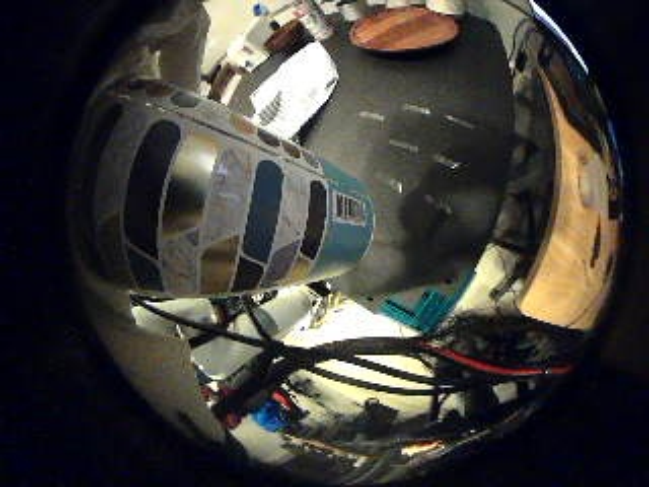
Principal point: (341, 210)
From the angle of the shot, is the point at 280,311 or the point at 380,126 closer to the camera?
the point at 380,126

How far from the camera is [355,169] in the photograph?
0.26 meters

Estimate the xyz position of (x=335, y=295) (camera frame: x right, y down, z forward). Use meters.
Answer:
(-0.060, 0.508, 0.792)

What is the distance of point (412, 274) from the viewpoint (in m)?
0.21

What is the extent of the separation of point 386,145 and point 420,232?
151 millimetres

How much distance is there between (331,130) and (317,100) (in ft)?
0.27

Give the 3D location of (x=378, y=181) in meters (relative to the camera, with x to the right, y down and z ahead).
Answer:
(0.052, -0.039, 0.246)

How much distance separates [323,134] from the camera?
300 mm

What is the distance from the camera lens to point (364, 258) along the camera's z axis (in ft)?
0.81

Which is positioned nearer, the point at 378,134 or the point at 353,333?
the point at 378,134

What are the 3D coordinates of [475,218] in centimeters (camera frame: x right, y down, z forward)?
(18.7, 1.8, 17.9)

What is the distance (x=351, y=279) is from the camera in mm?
252

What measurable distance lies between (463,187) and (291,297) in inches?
18.18

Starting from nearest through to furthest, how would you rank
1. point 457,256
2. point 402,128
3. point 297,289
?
1. point 457,256
2. point 402,128
3. point 297,289

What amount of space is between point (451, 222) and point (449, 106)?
0.19 m

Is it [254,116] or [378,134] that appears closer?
[378,134]

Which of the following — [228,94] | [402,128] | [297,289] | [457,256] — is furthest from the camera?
[228,94]

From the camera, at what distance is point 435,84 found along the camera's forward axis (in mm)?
208

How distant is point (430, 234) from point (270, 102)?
0.38 metres

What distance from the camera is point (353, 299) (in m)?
0.25

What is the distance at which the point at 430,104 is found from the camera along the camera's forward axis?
21.3 cm

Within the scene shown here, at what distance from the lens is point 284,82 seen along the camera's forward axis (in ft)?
1.17

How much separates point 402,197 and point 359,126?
15.3cm
